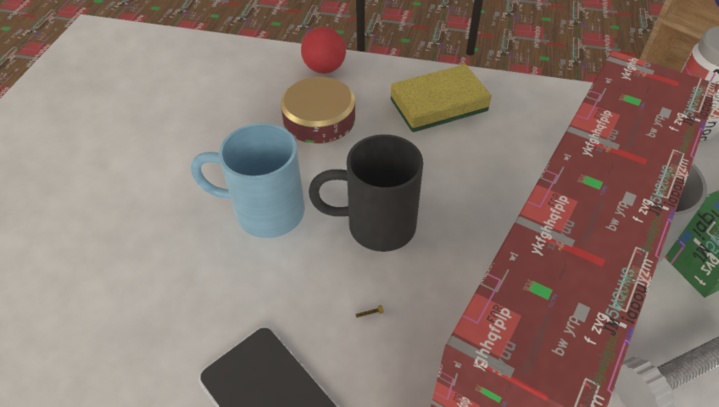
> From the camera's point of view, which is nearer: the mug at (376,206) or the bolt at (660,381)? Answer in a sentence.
Between the mug at (376,206) and the bolt at (660,381), the lens is nearest to the bolt.
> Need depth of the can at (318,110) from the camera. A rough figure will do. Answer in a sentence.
Along the camera's viewing axis, the can at (318,110) is 64 centimetres out.
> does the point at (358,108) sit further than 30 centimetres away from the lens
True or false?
true
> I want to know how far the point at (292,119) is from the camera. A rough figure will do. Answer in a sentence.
The camera is separated from the point at (292,119) by 64 centimetres.
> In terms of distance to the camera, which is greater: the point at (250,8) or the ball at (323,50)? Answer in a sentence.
Checking the point at (250,8) against the ball at (323,50), the farther from the camera turns out to be the point at (250,8).
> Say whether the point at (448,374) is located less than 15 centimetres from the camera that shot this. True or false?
false
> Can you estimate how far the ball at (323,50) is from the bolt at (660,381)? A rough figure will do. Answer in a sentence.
Taking depth into account, the bolt at (660,381) and the ball at (323,50) are 49 centimetres apart.
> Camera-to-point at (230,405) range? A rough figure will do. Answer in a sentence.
From where the picture was taken, the point at (230,405) is about 46 centimetres away.
